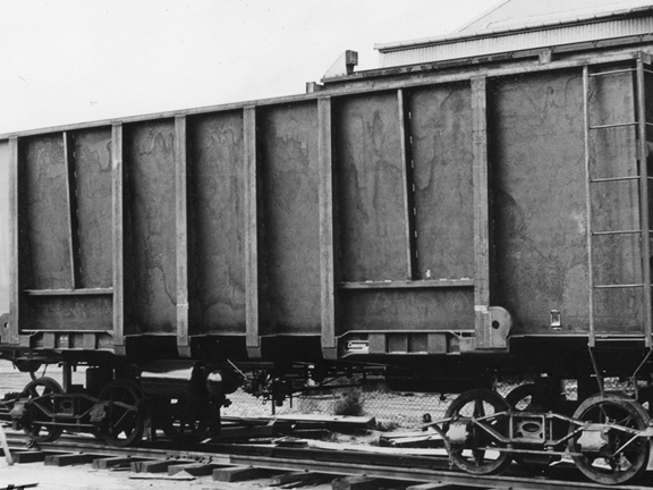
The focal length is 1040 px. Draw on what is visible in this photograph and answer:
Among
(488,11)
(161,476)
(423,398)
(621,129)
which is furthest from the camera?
(488,11)

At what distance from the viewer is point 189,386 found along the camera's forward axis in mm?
11451

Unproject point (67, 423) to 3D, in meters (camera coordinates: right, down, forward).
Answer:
(-3.05, 2.10, 12.32)

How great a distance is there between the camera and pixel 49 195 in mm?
12435

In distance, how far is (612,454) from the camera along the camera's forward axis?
28.7ft

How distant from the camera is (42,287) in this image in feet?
41.0

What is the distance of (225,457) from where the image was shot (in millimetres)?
10742

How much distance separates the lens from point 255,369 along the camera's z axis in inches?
449

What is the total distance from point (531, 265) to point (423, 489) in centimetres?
215

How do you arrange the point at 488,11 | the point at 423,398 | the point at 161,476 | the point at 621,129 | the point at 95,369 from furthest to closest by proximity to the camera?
the point at 488,11 > the point at 423,398 > the point at 95,369 > the point at 161,476 > the point at 621,129

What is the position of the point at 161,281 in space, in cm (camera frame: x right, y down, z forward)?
(-183, 41, 1154)

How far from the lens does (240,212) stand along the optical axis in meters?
10.9

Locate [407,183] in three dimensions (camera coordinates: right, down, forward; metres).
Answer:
(0.76, -0.58, 9.75)

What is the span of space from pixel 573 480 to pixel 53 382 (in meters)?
6.20

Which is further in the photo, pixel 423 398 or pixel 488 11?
pixel 488 11

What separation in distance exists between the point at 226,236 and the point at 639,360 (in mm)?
4416

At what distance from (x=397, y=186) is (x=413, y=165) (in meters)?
0.26

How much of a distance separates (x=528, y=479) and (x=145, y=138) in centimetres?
563

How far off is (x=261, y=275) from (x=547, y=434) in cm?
332

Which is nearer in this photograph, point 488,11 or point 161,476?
point 161,476

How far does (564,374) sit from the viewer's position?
31.8 feet

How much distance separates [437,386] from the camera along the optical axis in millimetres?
10163

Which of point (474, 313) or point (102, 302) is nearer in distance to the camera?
point (474, 313)
